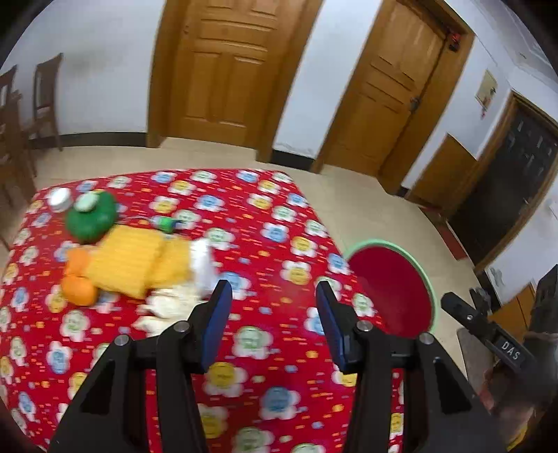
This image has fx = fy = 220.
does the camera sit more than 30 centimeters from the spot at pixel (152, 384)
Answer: no
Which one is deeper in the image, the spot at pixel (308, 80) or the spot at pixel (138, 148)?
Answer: spot at pixel (138, 148)
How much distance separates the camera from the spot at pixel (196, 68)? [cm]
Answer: 114.7
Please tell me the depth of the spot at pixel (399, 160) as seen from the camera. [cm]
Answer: 179.3
